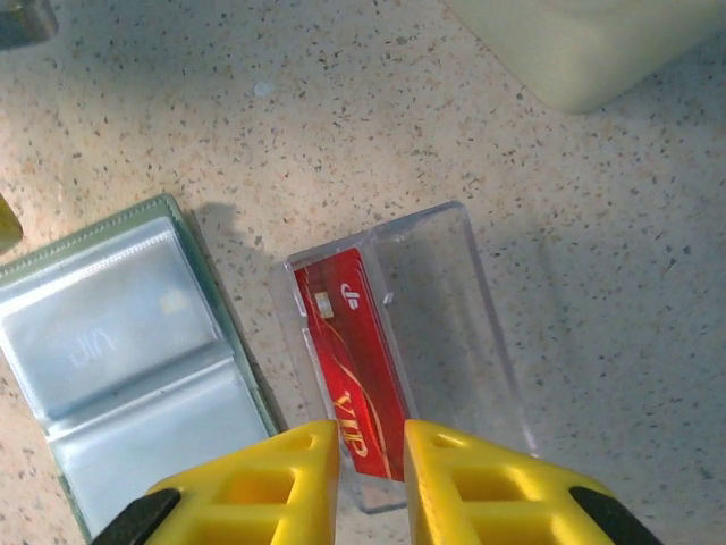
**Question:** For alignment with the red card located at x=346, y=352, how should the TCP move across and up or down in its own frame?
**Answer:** 0.9 centimetres left, 3.3 centimetres down

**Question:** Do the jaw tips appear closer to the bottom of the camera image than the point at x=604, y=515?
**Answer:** no

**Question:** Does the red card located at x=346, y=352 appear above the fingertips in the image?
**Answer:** yes

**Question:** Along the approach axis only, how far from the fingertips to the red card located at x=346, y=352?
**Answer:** 7.8 centimetres

